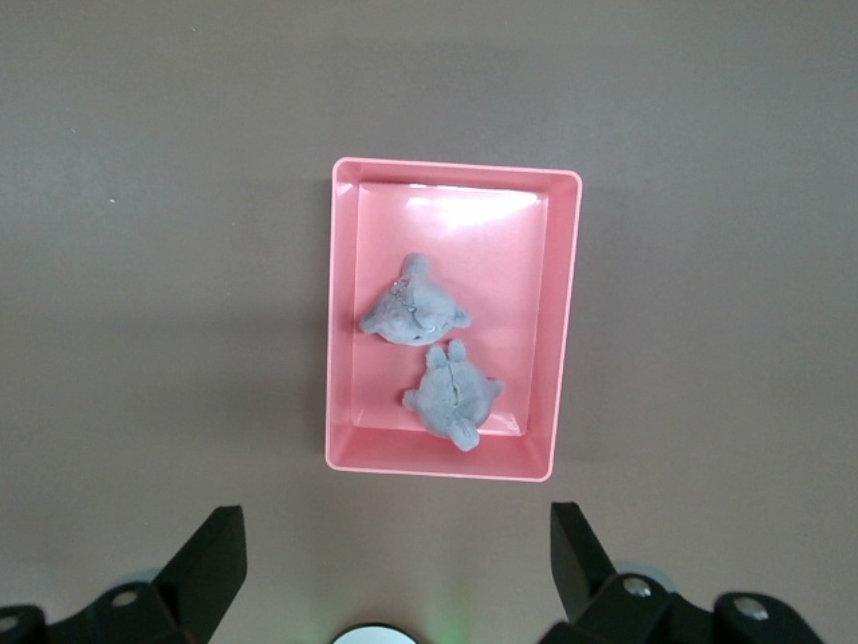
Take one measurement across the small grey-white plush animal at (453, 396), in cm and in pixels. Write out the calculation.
Real size ~ 9.0 cm
Edges: (433, 434), (471, 363)
Size in the image = sqrt((471 - 433)**2 + (434 - 363)**2) = 81 px
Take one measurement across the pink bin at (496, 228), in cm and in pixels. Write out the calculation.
Real size ~ 24.5 cm
Edges: (328, 313), (565, 326)
Size in the image = sqrt((565 - 328)**2 + (326 - 313)**2) = 237 px
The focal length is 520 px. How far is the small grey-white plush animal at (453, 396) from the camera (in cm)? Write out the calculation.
Depth = focal length * real size / size in the image = 520 * 9.0 / 81 = 57.8 cm
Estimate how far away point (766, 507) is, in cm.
65.8
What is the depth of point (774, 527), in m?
0.663
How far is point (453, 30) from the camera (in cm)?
56.5
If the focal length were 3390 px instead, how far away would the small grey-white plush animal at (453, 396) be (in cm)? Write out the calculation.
Depth = focal length * real size / size in the image = 3390 * 9.0 / 81 = 376.7 cm
